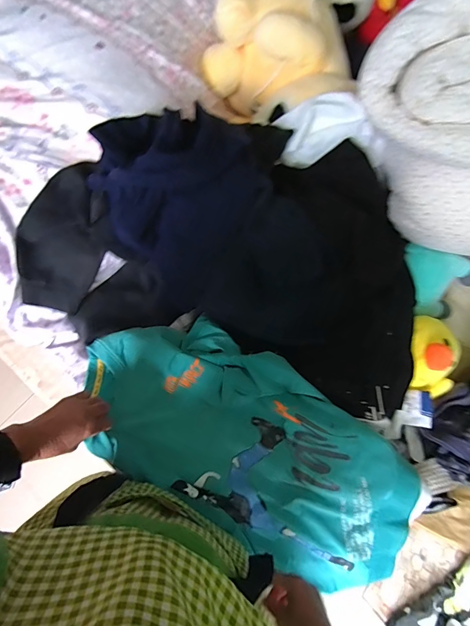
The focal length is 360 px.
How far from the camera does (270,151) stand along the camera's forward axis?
671 mm

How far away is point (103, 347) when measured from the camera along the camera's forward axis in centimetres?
67.3

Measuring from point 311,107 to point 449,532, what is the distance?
814mm

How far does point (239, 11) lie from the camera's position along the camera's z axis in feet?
2.305

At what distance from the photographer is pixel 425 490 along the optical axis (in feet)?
2.078

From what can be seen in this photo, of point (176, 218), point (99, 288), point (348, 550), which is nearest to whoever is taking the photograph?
point (176, 218)

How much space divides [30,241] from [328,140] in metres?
0.589

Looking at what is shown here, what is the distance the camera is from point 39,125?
0.694 m

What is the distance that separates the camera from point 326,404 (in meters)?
0.638

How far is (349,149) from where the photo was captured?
66.5cm

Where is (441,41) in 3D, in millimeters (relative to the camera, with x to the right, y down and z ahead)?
(308, -405, 536)

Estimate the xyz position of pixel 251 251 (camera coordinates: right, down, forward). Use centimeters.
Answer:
(2.8, -10.3, 61.1)

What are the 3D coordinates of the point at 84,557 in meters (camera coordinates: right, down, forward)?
(-0.100, 0.162, 0.245)

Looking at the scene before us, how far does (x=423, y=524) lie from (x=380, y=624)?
18.1cm

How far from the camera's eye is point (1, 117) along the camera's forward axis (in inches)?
27.20

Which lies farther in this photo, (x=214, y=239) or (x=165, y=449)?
(x=165, y=449)

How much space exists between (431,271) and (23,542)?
0.724 metres

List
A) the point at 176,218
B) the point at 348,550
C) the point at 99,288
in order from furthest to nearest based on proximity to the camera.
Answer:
the point at 99,288 → the point at 348,550 → the point at 176,218

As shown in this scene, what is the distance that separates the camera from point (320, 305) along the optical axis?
0.631m

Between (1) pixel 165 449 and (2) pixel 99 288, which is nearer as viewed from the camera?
(1) pixel 165 449

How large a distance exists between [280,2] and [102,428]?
0.852 meters

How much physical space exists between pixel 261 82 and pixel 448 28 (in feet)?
1.209

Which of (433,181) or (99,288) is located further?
(99,288)
